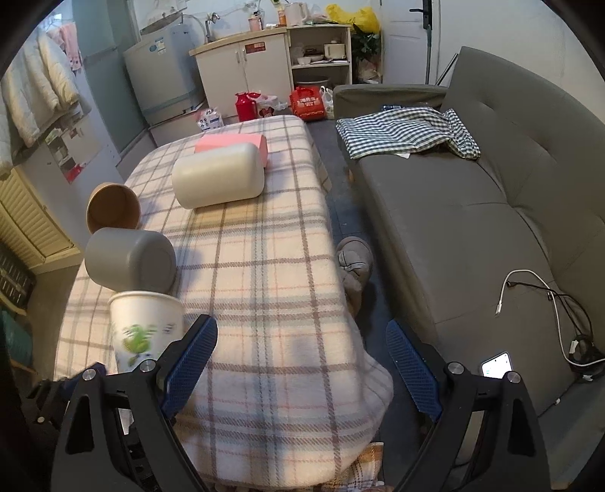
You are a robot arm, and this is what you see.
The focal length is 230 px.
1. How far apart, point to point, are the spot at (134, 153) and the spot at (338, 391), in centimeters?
200.4
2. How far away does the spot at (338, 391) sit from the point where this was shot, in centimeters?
14.8
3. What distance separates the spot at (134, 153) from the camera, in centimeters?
134.7
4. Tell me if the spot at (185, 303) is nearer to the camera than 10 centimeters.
no
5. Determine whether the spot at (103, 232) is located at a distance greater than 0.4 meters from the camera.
no
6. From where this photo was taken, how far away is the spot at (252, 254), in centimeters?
23.0
